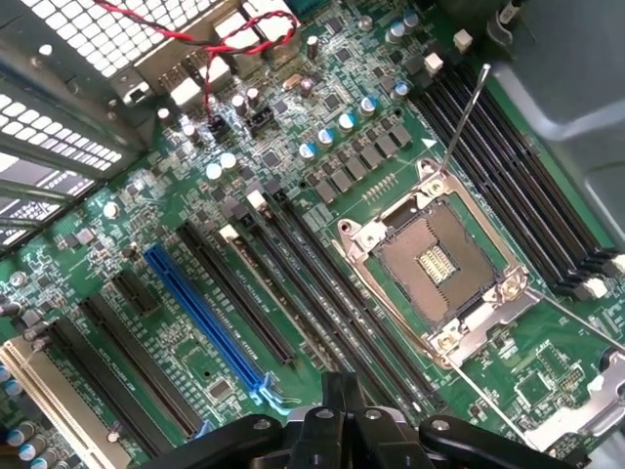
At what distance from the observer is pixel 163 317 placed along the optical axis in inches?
8.10

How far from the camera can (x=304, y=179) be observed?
21.1cm

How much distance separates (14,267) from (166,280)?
8.3cm

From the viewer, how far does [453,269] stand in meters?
0.217

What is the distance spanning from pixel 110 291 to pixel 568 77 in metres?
0.255

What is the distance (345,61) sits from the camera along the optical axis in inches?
8.37

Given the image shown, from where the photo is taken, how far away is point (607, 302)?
224mm

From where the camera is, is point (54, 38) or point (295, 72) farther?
point (295, 72)

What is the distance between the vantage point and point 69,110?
5.33 inches

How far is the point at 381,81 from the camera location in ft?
0.697

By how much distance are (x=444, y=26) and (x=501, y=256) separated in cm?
13.5

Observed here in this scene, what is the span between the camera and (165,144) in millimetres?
206

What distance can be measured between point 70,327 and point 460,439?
19.2 centimetres

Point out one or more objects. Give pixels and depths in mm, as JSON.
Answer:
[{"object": "CPU socket", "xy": [441, 264], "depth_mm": 216}]

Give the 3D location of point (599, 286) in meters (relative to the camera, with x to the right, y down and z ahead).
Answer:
(0.153, 0.025, 0.202)

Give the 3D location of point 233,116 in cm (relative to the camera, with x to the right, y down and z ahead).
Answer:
(-4.2, -6.6, 20.8)

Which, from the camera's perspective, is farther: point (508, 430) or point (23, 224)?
point (508, 430)

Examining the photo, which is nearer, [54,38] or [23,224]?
[54,38]
